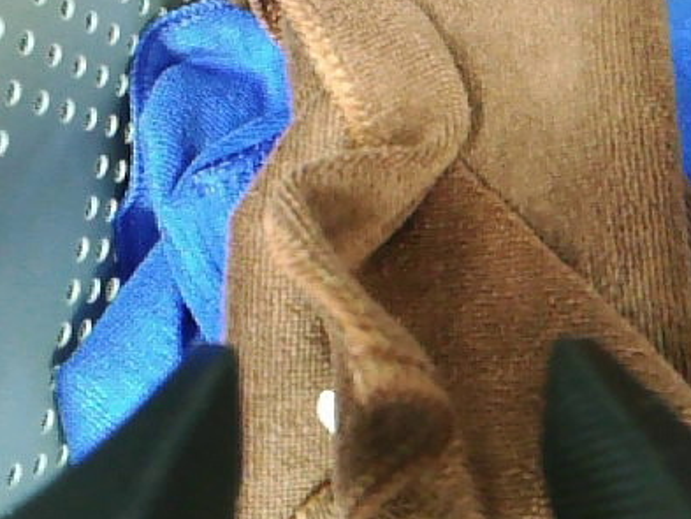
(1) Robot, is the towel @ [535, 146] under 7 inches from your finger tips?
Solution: yes
